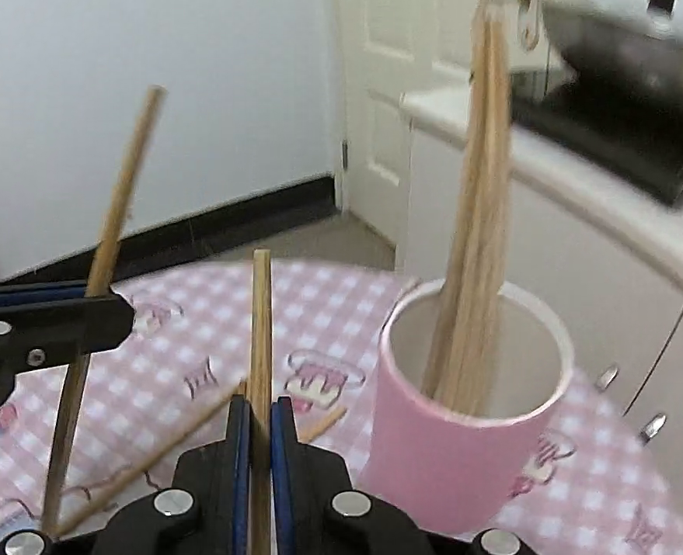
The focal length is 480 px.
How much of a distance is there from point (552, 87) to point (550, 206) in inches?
7.25

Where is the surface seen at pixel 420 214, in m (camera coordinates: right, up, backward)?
(0.103, 0.080, -0.612)

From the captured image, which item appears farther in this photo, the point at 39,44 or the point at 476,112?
the point at 39,44

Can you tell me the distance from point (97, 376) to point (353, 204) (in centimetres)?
157.7

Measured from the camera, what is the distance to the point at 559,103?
0.453m

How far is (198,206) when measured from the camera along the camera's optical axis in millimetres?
1666

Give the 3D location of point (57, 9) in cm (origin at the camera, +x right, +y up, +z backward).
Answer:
(-78.6, 80.3, -105.9)

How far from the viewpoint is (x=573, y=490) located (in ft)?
0.782

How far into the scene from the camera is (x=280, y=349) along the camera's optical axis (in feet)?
1.090

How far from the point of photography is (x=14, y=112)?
3.763 ft

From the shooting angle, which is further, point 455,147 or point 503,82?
point 455,147

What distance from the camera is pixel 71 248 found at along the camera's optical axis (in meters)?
1.477

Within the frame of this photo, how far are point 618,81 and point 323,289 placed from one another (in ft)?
1.247

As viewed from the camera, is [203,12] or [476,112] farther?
[203,12]

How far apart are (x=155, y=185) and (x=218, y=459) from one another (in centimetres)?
160.5

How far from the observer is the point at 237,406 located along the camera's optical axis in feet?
0.359

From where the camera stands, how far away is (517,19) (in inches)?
33.98

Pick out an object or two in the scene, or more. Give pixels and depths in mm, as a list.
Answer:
- pink cup [461,462]: 171 mm
